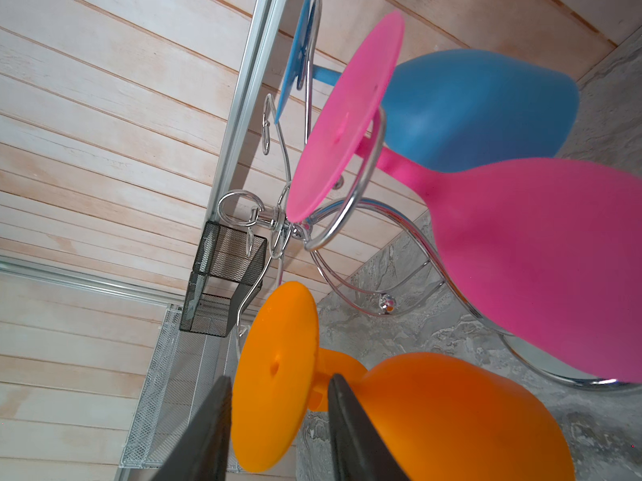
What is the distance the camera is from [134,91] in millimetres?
367

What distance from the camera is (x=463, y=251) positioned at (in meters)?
0.127

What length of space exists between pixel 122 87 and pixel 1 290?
723 millimetres

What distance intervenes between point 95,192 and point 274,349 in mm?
609

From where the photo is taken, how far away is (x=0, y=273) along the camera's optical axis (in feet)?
2.052

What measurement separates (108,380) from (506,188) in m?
0.922

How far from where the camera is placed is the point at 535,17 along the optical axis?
34.3 centimetres

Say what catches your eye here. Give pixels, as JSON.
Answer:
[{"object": "pink wine glass", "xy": [559, 271]}]

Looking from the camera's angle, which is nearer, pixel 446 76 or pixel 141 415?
pixel 446 76

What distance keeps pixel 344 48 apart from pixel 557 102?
258mm

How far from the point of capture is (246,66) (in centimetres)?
31.4

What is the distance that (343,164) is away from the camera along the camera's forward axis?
8.3cm

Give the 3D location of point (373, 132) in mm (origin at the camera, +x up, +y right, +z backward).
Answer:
(31, 15, -84)

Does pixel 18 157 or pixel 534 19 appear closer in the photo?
pixel 534 19

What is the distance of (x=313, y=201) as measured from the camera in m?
0.091

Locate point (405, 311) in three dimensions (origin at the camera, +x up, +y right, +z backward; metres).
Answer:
(-0.121, 0.146, -0.521)

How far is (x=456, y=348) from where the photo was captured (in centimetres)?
42.4

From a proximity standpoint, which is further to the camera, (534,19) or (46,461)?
(46,461)
